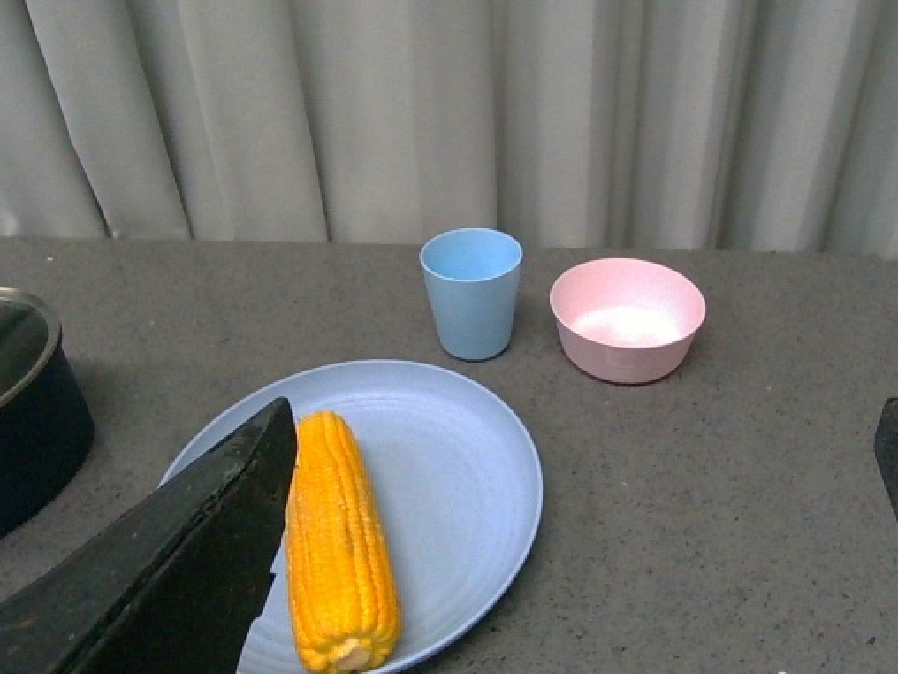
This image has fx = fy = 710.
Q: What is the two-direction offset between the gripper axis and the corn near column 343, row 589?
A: Left: 8.9 centimeters, down: 23.0 centimeters
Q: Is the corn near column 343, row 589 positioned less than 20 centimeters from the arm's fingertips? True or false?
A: False
